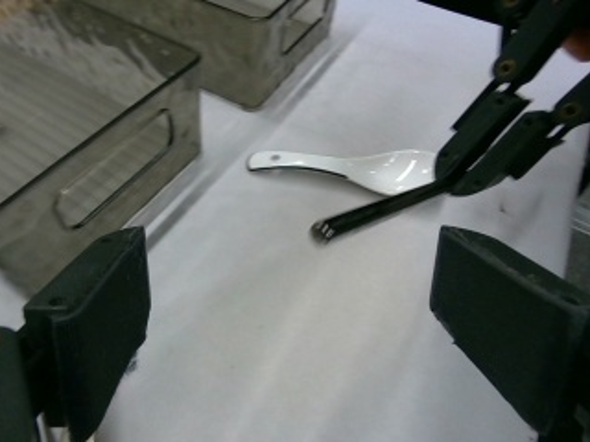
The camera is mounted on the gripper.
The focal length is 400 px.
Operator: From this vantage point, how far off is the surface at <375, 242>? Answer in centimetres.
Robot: From where the picture was taken, the surface at <375, 242> is about 26.1 centimetres away.
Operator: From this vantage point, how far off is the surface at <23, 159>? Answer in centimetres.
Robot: From where the picture was taken, the surface at <23, 159> is about 25.7 centimetres away.
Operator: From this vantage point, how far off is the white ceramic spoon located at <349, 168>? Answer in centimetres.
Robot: From where the picture was taken, the white ceramic spoon located at <349, 168> is about 27.9 centimetres away.
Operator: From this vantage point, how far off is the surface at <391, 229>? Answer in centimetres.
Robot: From where the picture was taken, the surface at <391, 229> is about 26.9 centimetres away.
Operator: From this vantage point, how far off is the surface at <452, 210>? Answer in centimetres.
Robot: From where the picture was taken, the surface at <452, 210> is about 28.6 centimetres away.
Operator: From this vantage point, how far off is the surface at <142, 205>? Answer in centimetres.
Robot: From where the picture was taken, the surface at <142, 205> is about 24.7 centimetres away.
